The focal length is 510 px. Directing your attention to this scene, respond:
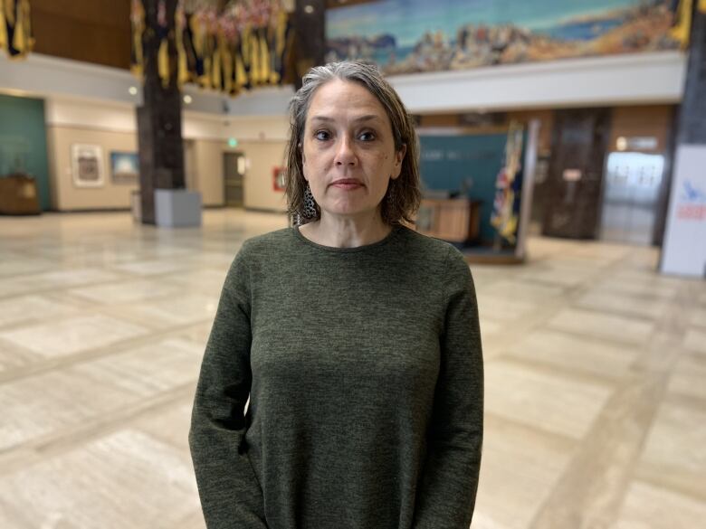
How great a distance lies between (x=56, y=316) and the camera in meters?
5.56

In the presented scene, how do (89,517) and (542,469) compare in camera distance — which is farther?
(542,469)

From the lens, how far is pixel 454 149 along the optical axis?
11484 millimetres

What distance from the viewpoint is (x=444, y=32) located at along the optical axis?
1264 cm

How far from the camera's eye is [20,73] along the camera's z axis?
13578mm

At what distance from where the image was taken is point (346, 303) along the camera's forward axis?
1194 millimetres

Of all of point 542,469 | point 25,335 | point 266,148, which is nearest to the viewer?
point 542,469

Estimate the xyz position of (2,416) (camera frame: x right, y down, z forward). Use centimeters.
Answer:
(-226, 98, 327)

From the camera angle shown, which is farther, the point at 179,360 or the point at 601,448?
the point at 179,360

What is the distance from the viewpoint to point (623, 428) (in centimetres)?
342

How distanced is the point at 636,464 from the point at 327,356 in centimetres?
270

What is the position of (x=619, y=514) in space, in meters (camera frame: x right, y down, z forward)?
(1.33, 1.25, 2.53)

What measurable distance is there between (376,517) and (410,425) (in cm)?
26

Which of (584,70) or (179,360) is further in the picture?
(584,70)

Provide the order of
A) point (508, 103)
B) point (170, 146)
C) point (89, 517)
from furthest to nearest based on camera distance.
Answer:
1. point (170, 146)
2. point (508, 103)
3. point (89, 517)

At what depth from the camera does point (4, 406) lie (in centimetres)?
341

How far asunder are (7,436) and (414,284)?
3.04 meters

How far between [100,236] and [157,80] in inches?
212

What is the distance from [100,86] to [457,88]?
10.6 m

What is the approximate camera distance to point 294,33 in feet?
45.9

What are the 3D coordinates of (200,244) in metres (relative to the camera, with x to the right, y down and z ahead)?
(-3.50, -0.46, 11.61)

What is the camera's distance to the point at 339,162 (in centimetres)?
115

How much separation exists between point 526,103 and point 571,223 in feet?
16.3
